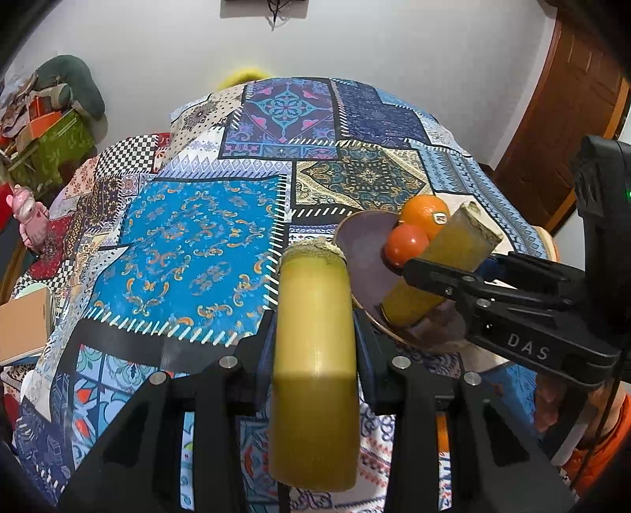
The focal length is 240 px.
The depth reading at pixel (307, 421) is three inches.
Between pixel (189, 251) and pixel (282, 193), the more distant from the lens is pixel (282, 193).
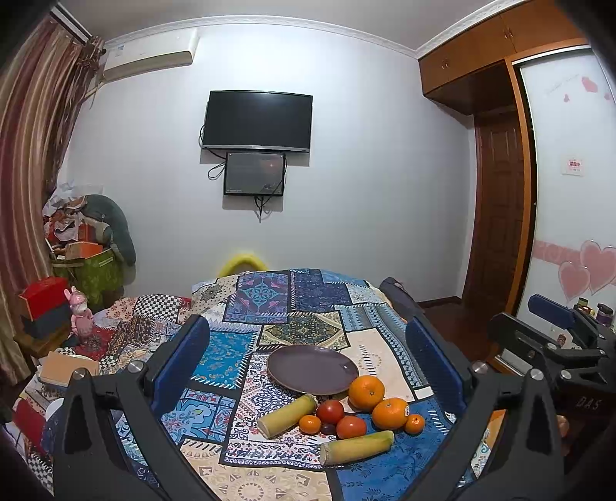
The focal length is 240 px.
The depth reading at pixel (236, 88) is fifty-three inches.
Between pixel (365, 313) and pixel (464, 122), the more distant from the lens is pixel (464, 122).
